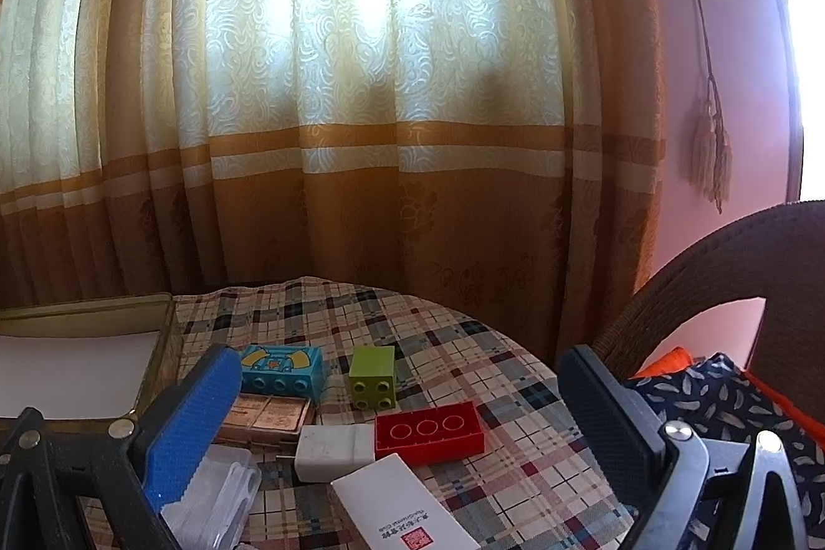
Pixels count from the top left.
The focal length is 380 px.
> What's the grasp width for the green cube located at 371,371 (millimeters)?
30 millimeters.
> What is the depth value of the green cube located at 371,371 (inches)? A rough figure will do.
10 inches.
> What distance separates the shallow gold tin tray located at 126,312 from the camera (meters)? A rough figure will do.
0.31 meters.
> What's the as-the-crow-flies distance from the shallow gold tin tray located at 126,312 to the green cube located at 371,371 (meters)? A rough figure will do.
0.27 meters.
